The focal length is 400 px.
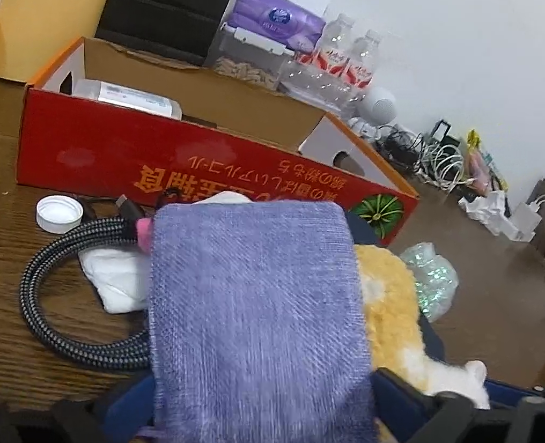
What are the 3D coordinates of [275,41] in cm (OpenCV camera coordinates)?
(0.6, -27.3, 56.2)

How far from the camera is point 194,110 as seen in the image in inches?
18.70

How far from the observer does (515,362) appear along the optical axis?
33.3cm

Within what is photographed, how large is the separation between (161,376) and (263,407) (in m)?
0.038

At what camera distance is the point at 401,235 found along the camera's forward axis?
471 mm

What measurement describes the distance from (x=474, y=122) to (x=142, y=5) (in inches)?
31.50

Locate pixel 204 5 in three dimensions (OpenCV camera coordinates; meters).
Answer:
(-0.098, -0.326, 0.530)

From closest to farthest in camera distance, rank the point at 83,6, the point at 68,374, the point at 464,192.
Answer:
the point at 68,374, the point at 83,6, the point at 464,192

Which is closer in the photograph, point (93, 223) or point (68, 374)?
point (68, 374)

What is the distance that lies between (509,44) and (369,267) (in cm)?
94.1

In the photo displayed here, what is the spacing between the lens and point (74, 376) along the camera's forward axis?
14.8 cm

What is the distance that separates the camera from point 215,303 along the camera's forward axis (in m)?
0.139

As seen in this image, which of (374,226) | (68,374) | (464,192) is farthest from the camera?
(464,192)

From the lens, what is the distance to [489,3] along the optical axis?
28.48 inches

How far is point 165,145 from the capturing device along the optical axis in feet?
0.834

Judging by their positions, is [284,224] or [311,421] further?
[284,224]

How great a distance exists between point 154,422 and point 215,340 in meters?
0.038

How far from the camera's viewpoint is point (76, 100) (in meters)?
0.217

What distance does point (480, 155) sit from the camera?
0.905 metres

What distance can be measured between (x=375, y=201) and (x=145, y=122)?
196 mm

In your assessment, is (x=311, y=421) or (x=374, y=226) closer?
(x=311, y=421)

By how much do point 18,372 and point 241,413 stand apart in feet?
0.323

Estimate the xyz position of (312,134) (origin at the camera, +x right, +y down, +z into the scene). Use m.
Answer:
(0.053, -0.118, 0.532)
